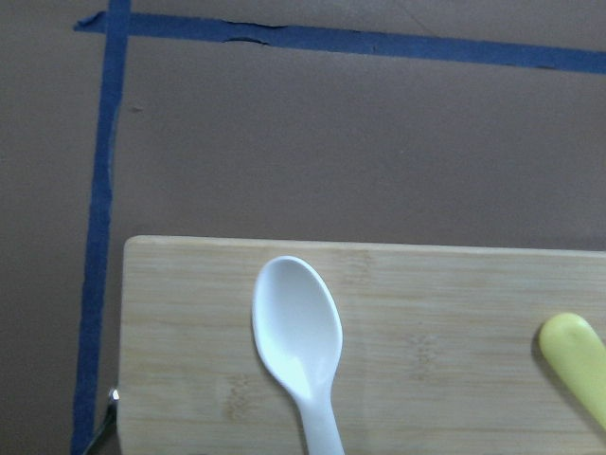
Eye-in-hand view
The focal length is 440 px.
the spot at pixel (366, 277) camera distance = 17.8 centimetres
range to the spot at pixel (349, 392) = 17.7 centimetres
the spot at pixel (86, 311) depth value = 19.2 centimetres
